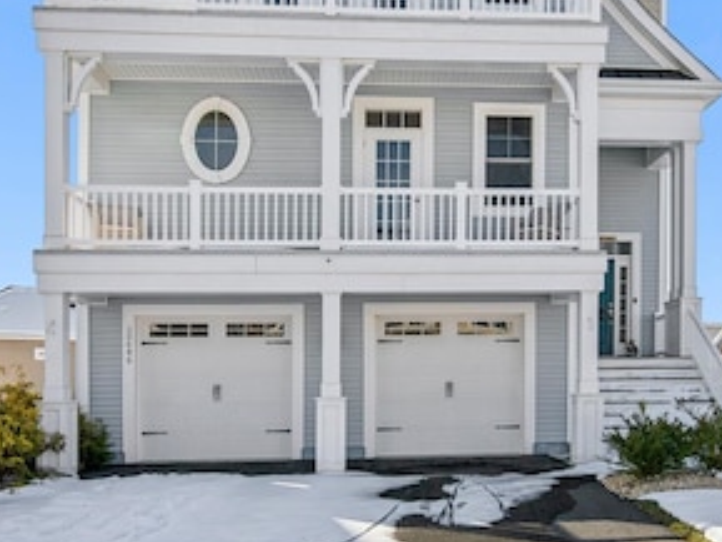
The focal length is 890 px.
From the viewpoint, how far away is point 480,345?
1398cm

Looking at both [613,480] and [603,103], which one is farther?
[603,103]

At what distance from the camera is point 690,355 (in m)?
14.3

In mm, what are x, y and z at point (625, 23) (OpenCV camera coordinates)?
(4632, -4324, 15018)

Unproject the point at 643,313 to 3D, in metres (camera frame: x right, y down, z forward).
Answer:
(5.05, 0.74, 15.79)

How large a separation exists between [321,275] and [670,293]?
6.49 metres

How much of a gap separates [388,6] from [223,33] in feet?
9.50

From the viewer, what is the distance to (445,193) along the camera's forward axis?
12.7m

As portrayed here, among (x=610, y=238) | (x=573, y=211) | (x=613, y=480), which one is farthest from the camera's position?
(x=610, y=238)

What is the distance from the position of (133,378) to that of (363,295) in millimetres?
3613

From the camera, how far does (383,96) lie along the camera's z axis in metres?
14.0

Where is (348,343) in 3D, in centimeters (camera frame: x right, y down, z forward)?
(-18, 108, 1373)

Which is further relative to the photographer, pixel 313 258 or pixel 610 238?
pixel 610 238

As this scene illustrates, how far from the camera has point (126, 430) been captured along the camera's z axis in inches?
528

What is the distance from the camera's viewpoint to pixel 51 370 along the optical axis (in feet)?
40.1

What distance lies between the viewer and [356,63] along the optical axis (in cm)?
1258

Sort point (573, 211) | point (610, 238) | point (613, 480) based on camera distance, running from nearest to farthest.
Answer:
point (613, 480), point (573, 211), point (610, 238)

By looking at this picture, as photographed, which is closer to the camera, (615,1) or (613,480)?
(613,480)

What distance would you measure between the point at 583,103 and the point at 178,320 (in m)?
6.83

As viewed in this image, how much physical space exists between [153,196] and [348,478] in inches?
192

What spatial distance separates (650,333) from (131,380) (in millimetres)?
8842

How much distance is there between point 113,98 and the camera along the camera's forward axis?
45.6 ft

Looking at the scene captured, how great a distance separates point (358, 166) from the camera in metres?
14.1
